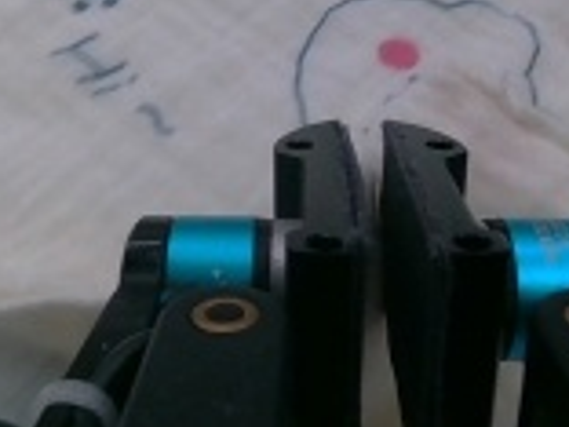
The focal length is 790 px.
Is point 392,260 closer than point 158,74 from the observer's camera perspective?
Yes

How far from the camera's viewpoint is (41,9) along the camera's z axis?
0.526ft

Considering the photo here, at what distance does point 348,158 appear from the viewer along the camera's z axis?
0.10m

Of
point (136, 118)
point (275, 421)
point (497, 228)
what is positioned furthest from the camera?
point (136, 118)

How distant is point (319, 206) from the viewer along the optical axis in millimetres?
87

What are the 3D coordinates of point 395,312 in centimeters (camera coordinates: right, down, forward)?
(1.3, 1.1, 9.2)

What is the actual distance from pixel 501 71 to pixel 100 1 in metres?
0.08

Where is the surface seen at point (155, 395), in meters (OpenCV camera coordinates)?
(-0.010, 0.014, 0.062)

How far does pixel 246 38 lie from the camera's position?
0.16 meters

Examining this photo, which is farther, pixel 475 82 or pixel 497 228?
pixel 475 82

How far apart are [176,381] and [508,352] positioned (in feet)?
0.12

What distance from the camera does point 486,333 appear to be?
0.08 metres

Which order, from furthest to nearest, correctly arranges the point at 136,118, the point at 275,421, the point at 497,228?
1. the point at 136,118
2. the point at 497,228
3. the point at 275,421

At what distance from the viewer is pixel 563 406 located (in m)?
0.07

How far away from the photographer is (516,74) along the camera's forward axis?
159 millimetres

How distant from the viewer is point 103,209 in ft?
0.45

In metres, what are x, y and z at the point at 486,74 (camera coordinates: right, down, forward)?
(0.041, -0.028, 0.158)

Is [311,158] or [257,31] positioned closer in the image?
[311,158]

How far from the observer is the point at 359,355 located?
81 mm

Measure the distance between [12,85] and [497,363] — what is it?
0.11 m

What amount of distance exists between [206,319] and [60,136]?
82mm

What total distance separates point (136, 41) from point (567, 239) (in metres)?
0.10
